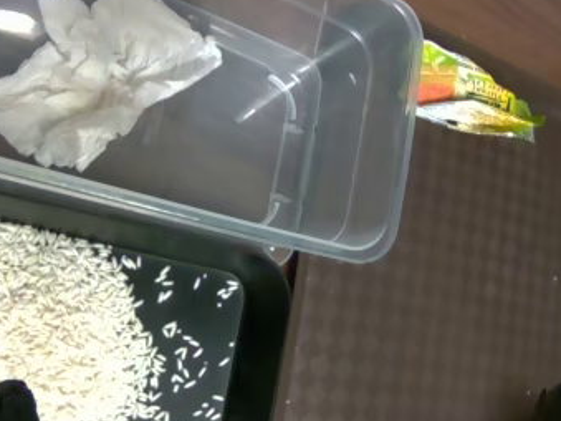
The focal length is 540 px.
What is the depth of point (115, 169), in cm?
28.7
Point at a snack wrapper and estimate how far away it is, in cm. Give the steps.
Location: (465, 101)
Edges: (461, 129), (487, 73)
Apparent size = sqrt((487 - 461)^2 + (129 - 73)^2) = 62 px
True size: about 5.0 cm
Distance from the camera = focal length * true size / apparent size = 540 * 5.0 / 62 = 43.5 cm
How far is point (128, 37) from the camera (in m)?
0.27
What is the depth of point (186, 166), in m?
0.31
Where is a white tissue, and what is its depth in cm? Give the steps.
Location: (123, 55)
Edges: (14, 146), (159, 1)
Apparent size = sqrt((159 - 14)^2 + (146 - 1)^2) = 205 px
True size: about 10.1 cm
Distance from the camera = focal length * true size / apparent size = 540 * 10.1 / 205 = 26.6 cm
